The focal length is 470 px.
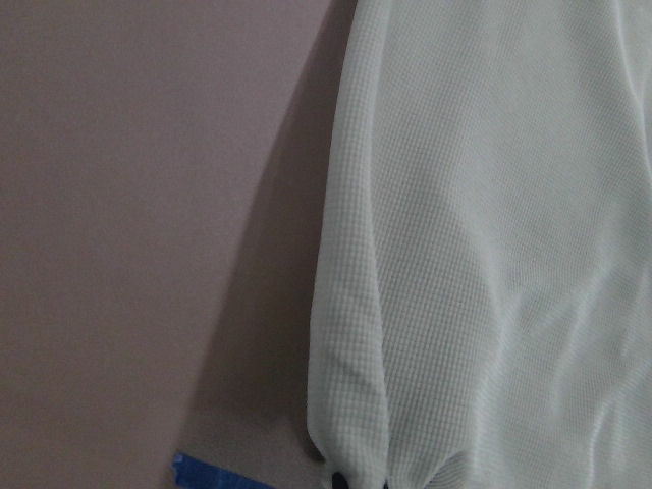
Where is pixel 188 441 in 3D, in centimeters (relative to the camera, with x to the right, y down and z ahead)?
(-4.8, 6.8, 16.5)

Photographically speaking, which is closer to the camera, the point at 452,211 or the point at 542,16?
the point at 452,211

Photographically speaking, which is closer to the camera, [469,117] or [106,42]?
[106,42]

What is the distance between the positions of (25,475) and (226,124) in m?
0.132

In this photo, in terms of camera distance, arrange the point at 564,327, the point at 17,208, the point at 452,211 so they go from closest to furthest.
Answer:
1. the point at 17,208
2. the point at 452,211
3. the point at 564,327

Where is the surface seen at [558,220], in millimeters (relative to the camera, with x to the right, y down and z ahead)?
(126, -15, 257)

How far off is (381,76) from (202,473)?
173mm

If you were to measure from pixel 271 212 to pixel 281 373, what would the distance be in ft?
0.203

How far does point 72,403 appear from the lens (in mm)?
150

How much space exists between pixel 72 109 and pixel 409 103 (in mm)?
135

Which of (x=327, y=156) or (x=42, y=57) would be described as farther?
(x=327, y=156)

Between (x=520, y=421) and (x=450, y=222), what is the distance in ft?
0.346

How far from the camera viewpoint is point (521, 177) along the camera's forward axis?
0.246 m

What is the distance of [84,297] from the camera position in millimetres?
153

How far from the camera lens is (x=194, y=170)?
0.171 meters

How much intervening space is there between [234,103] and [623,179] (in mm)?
238

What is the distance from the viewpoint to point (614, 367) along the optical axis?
0.273m

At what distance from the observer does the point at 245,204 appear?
17.9 centimetres

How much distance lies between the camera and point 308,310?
0.187 meters

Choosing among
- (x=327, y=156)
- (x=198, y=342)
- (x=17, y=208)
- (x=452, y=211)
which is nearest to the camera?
(x=17, y=208)

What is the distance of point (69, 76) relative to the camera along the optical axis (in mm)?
153

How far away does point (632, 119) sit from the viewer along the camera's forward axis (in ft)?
0.948

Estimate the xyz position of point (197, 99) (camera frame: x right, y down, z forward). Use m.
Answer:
(-0.047, -0.054, 0.173)
